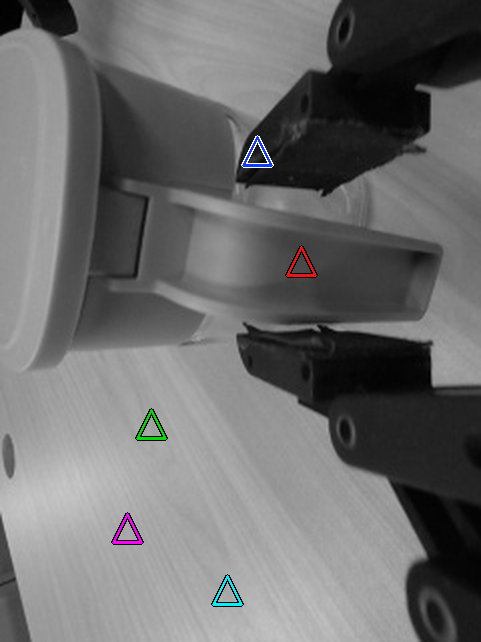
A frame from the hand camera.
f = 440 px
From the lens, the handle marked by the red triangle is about 9.7cm away.
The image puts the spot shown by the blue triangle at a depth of 8.7cm.
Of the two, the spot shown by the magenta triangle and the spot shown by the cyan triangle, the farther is the spot shown by the magenta triangle.
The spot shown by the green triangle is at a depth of 27.2cm.
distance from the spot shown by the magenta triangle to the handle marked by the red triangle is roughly 26.6cm
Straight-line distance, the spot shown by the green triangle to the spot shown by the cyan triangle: 9.8cm.
